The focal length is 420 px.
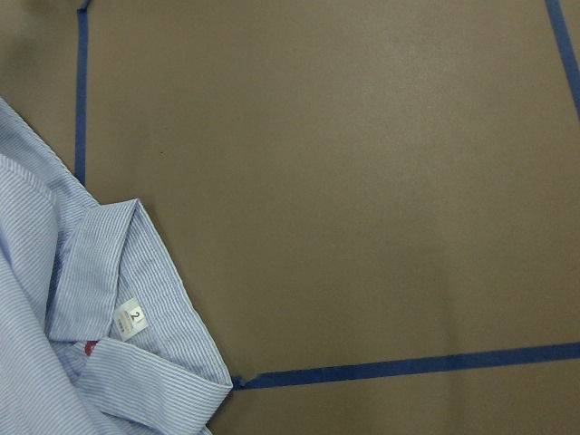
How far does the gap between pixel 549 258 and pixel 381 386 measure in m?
0.142

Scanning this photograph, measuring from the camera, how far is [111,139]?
1.177 ft

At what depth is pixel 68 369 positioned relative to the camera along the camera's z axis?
31.3 cm

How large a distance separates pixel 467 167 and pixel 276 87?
0.530 feet

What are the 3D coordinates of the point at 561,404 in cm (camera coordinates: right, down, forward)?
(17.0, 11.8, 26.2)

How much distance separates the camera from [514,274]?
0.931ft

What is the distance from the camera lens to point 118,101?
36.6cm

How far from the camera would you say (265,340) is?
30.0 cm

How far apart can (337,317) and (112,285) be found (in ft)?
0.569

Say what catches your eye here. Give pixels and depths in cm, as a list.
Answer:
- small white neck label [129,318]: 31.7 cm
- red button [87,349]: 31.5 cm

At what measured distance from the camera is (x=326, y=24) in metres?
0.351

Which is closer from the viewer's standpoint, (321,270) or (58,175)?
(321,270)

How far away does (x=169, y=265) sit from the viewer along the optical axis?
0.323 m

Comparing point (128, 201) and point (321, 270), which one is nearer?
point (321, 270)

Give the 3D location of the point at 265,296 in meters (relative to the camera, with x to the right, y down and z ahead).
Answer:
(-0.018, 0.059, 0.307)

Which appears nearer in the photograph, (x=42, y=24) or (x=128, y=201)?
(x=128, y=201)

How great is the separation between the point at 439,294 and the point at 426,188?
7.7cm

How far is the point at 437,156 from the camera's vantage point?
0.311m
